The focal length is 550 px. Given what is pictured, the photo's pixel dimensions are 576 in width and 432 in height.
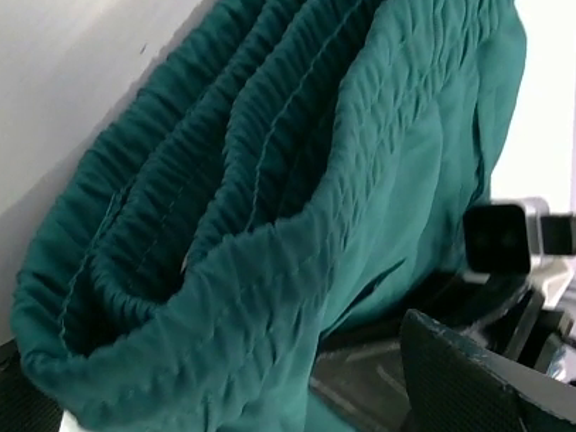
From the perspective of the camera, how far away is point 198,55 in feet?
0.526

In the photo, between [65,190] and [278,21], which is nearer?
[65,190]

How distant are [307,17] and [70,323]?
0.111 meters

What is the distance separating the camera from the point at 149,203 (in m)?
0.140

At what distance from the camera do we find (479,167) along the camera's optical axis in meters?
0.304

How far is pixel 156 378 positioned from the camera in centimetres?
11.1

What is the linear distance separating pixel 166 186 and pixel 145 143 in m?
0.013

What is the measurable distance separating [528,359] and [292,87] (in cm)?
19.0

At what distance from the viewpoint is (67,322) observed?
0.397ft

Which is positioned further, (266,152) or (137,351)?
(266,152)

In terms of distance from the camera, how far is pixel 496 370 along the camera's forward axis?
104mm

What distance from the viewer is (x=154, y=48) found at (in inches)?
6.06

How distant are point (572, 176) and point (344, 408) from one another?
62.2cm

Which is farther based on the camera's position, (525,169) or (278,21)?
(525,169)

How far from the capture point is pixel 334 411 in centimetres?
24.2

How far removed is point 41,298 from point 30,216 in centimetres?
2.3

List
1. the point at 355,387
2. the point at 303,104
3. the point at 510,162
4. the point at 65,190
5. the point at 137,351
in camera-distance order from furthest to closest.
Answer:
the point at 510,162
the point at 355,387
the point at 303,104
the point at 65,190
the point at 137,351

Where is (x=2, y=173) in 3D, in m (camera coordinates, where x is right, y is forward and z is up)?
(-0.066, 0.123, 0.010)

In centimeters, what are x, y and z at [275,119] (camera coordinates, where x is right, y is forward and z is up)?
(-0.4, 15.7, 2.7)

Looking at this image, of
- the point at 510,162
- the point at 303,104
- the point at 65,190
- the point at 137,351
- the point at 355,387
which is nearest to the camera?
the point at 137,351

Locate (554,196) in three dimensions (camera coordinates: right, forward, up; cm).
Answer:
(30.8, 67.2, 2.3)

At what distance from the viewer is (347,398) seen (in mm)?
234
